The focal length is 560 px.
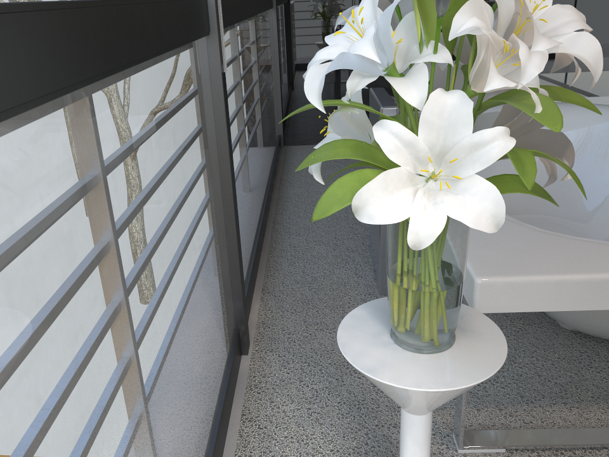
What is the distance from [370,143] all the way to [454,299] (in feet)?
0.99

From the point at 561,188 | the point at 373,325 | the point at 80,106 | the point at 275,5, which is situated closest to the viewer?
the point at 373,325

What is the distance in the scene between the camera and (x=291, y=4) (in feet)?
12.7

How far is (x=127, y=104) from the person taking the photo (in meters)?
7.89

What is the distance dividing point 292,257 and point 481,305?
1340 mm

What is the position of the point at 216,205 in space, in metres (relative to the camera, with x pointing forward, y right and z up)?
(2.27, -0.36, 0.09)

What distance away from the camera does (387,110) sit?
73.6 inches

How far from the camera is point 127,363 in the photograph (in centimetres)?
300

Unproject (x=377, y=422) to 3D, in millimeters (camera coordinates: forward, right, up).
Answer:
(1523, 195, -520)

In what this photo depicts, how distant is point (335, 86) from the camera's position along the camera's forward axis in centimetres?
410

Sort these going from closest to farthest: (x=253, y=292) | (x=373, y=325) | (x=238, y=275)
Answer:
(x=373, y=325) → (x=238, y=275) → (x=253, y=292)

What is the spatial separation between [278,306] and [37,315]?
2.07 m

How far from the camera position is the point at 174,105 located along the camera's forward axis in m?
2.63

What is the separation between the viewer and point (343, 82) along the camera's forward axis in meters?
4.09

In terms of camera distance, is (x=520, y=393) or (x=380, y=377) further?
(x=520, y=393)

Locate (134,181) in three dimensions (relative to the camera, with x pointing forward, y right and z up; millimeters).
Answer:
(8317, -2521, 702)

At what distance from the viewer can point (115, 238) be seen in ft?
10.4

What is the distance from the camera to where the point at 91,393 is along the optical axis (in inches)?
66.6

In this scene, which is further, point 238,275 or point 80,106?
point 80,106

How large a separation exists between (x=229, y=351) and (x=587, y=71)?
3353mm

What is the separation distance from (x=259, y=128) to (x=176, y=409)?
204cm

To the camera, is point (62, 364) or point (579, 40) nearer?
point (579, 40)

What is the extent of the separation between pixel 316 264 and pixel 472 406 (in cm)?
99
